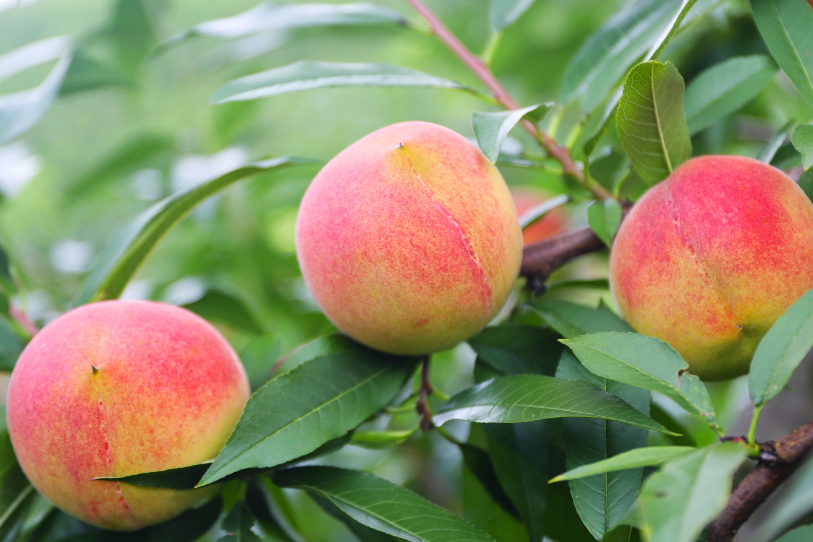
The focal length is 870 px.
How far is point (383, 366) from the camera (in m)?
0.290
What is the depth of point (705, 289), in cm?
24.6
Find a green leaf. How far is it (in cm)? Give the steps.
Position in the image: (327, 77)
Endpoints: (212, 94), (473, 89)
Apparent span = sqrt((473 - 212)^2 + (94 - 89)^2) = 261 px
True span: about 9.1 cm
Distance = focal length * true span / apparent span = 870 * 9.1 / 261 = 30.3 cm
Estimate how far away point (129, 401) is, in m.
0.258
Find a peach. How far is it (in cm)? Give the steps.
Position in the image: (123, 408)
Endpoints: (27, 474), (220, 336)
Apparent span = sqrt((220 - 27)^2 + (474 - 336)^2) = 237 px
True span: about 7.2 cm
Distance = focal length * true span / apparent span = 870 * 7.2 / 237 = 26.4 cm
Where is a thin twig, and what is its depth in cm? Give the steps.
Position in the image: (424, 396)
Endpoints: (424, 356), (424, 431)
Apparent span = 431 - 356 = 75 px
True span: about 2.5 cm
Distance = focal length * true span / apparent span = 870 * 2.5 / 75 = 29.0 cm
